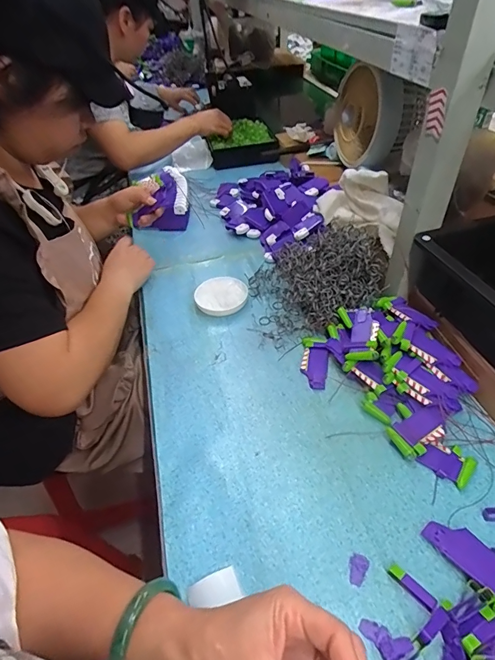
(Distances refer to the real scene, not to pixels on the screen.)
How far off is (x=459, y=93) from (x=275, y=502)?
19.49 inches

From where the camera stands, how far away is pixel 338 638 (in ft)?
0.805

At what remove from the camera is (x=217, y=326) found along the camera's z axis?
656 mm

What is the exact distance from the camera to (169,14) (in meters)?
1.173

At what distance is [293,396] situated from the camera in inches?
21.45

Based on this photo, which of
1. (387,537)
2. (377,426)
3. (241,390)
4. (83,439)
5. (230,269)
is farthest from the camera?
(230,269)

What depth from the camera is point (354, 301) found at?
622 millimetres

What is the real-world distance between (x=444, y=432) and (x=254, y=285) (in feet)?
1.263

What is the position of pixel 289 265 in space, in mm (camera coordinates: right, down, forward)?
(69, -106, 649)

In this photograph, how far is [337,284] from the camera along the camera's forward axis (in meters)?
0.617

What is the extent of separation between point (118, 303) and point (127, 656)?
1.623 ft

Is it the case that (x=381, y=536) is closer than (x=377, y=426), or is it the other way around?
(x=381, y=536)

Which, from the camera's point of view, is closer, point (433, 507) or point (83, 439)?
point (433, 507)

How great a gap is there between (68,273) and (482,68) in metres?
0.650

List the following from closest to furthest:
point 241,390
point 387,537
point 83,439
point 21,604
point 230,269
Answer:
point 21,604, point 387,537, point 241,390, point 83,439, point 230,269

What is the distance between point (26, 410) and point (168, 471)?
209mm

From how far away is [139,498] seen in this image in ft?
3.429

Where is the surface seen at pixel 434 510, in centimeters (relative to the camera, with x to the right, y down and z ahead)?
(20.2, 19.5, 42.8)

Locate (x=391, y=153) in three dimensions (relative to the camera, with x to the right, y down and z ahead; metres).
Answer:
(0.293, -0.359, 0.801)

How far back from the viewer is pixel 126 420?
70.4cm

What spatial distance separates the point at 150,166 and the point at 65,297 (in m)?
0.693

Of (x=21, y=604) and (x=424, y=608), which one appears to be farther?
(x=424, y=608)

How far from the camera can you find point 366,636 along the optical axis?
0.355 m
